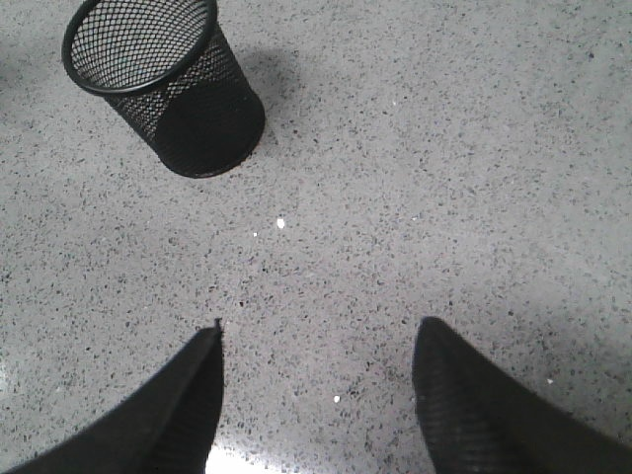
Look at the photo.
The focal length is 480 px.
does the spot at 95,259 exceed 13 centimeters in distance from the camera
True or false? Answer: True
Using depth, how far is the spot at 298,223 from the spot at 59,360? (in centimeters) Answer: 16.9 centimeters
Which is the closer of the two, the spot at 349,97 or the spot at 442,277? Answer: The spot at 442,277
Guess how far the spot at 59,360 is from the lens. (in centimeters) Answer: 29.9 centimeters
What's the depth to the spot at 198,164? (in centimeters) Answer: 32.0 centimeters
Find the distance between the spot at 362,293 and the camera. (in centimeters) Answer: 27.8 centimeters
